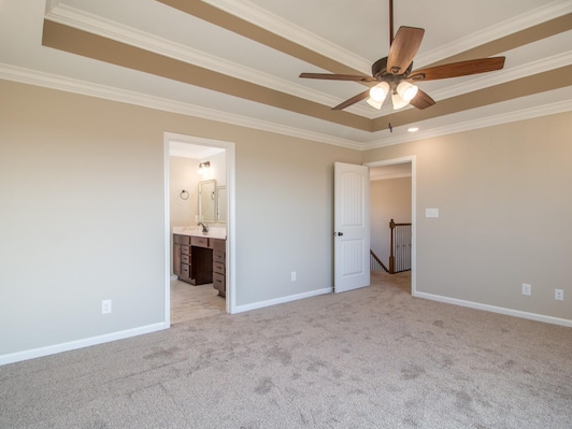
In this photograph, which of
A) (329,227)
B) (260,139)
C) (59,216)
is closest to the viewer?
(59,216)

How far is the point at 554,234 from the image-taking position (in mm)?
3590

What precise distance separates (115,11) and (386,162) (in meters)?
4.15

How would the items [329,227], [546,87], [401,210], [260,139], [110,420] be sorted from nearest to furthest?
[110,420] < [546,87] < [260,139] < [329,227] < [401,210]

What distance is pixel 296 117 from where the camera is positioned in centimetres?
389

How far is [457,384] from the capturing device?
7.34 feet

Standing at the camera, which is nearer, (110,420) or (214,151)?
(110,420)

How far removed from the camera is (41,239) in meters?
2.57

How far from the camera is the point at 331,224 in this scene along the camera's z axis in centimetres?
493

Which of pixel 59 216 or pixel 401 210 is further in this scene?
pixel 401 210

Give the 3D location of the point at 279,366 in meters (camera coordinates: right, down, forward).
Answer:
(-0.06, 1.20, 2.45)

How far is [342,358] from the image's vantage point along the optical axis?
260 cm

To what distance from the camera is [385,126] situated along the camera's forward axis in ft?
14.6

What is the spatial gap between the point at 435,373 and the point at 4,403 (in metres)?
2.96

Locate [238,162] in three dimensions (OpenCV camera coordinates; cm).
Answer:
(-60, -64, 385)

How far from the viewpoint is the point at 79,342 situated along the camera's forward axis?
2709 millimetres

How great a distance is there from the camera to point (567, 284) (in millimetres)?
3496

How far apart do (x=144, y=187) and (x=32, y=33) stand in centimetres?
147

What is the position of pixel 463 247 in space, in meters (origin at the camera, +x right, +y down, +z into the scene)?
(2.36, 0.45, 4.26)

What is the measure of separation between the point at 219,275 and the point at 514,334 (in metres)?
3.60

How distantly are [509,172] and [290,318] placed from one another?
10.4ft

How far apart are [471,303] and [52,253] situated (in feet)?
15.7

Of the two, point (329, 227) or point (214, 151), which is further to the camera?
point (214, 151)
